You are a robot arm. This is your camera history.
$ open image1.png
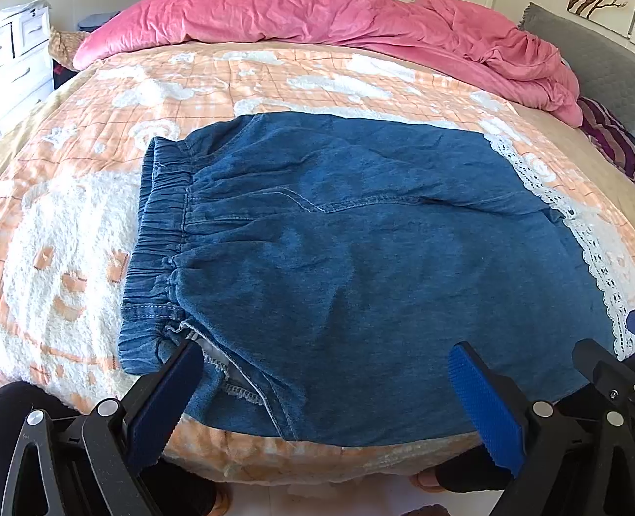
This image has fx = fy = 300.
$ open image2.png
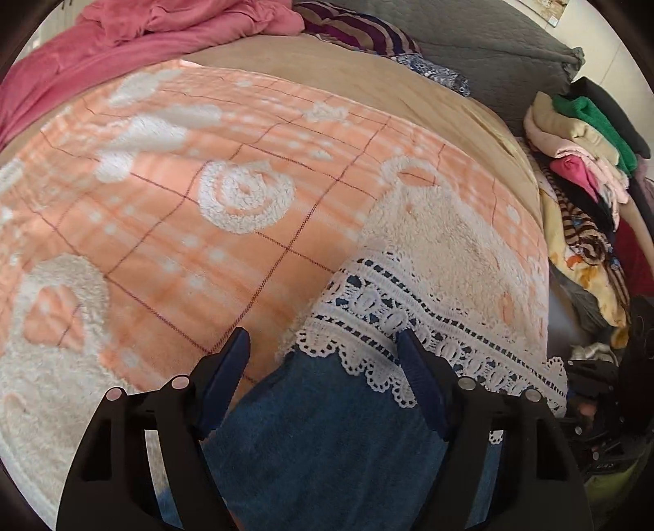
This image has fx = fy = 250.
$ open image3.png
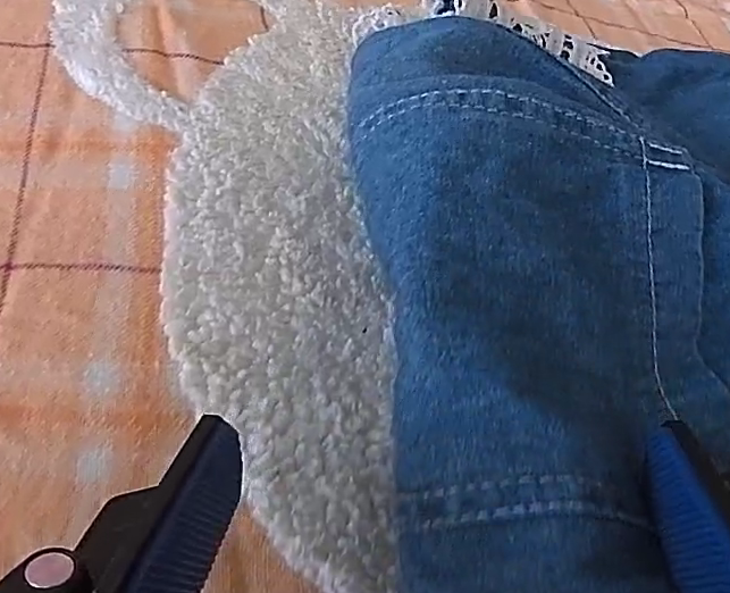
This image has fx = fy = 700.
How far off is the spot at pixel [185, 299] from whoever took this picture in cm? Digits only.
16.1
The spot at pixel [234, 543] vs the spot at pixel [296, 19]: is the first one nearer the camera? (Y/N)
Y.
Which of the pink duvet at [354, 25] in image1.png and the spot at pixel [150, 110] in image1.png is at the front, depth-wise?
spot at pixel [150, 110] in image1.png
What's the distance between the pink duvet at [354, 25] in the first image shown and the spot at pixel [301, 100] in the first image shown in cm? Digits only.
52.9
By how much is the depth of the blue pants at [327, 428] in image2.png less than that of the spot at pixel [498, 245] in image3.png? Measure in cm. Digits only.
4.5
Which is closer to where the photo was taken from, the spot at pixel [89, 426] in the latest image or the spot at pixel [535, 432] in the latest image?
spot at pixel [535, 432] in the latest image
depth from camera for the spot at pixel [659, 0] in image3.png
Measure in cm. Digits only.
31.4
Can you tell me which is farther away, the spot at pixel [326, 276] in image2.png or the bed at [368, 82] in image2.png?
bed at [368, 82] in image2.png
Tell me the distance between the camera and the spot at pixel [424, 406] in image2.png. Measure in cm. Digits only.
7.7
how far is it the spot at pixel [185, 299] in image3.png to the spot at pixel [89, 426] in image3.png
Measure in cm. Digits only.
3.9
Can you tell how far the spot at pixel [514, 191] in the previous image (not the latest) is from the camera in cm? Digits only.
28.1
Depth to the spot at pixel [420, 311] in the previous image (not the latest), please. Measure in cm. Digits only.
11.2
